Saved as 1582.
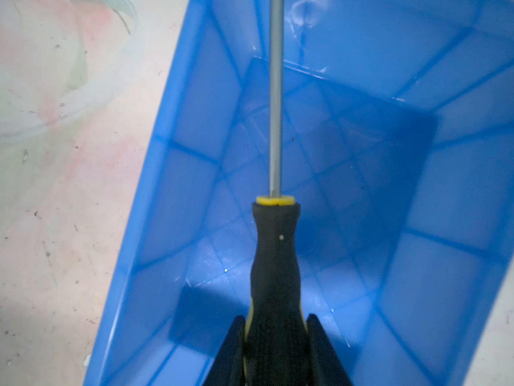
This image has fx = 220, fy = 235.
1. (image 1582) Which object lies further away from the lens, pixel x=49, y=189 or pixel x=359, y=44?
Pixel x=49, y=189 sits farther back.
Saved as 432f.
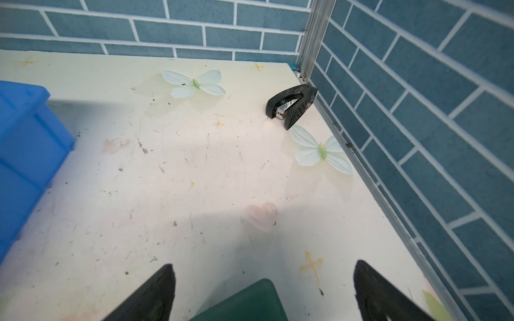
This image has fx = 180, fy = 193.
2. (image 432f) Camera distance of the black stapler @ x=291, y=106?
Somewhere near 0.298 metres.
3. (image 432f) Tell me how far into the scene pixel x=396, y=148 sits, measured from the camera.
Close to 0.275 metres.
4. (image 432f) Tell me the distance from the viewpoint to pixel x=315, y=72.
Approximately 0.445 metres.
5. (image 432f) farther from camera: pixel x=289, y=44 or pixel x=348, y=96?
I'd go with pixel x=289, y=44.
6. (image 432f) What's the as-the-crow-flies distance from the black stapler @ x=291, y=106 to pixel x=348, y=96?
It's about 0.141 metres.
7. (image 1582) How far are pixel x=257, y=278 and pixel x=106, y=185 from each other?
Looks like 0.130 metres.
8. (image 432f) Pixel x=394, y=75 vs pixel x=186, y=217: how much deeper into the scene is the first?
Depth difference is 0.083 metres.
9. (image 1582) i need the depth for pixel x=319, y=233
Its depth is about 0.131 metres.
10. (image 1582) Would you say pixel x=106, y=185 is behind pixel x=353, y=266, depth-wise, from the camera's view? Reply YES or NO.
YES
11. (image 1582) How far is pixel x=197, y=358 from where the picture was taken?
Estimated at 0.142 metres.
